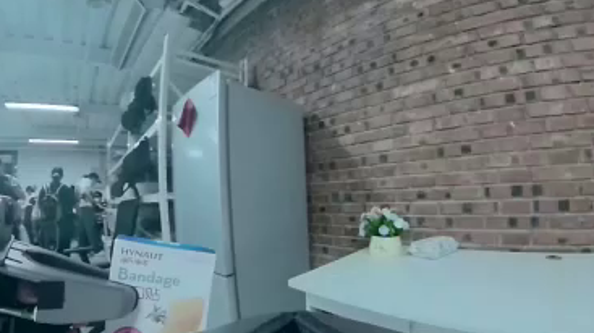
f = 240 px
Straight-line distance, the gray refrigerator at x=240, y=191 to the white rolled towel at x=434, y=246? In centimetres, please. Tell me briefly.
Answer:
Straight line: 76.3 cm.
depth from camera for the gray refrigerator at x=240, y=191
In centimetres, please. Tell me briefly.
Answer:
Looks like 96.1 cm.
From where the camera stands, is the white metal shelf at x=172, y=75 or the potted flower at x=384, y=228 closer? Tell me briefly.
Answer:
The potted flower, by the look of it.
